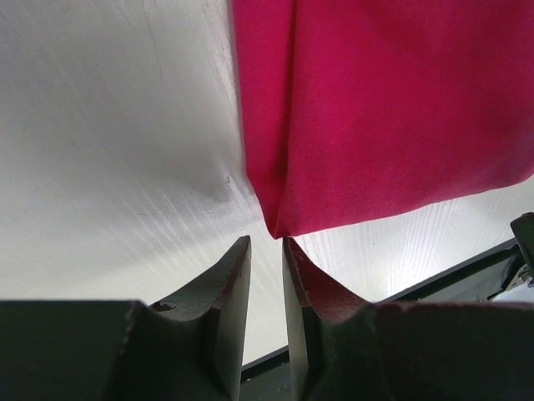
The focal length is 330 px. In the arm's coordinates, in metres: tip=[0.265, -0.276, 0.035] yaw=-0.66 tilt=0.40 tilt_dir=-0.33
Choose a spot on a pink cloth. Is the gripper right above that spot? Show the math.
Pink cloth: pixel (386, 108)
Where the gripper would land: (251, 214)
Gap right in the picture ≈ 0.043 m
Gap up in the picture ≈ 0.062 m
Picture right, in the arm's axes = (cos(yaw), sin(yaw)) = (cos(-0.66), sin(-0.66)) = (0.790, -0.613)
Picture up, in the arm's axes = (-sin(yaw), cos(yaw)) = (0.613, 0.790)
Move = gap right · picture right + gap up · picture up = 0.043 · (0.790, -0.613) + 0.062 · (0.613, 0.790) = (0.072, 0.023) m
Target = tip + move = (0.265, -0.276) + (0.072, 0.023) = (0.337, -0.253) m
Distance to move = √(0.072² + 0.023²) = 0.076 m
Lined up (within 0.02 m)? 0.076 ≥ 0.02, so no
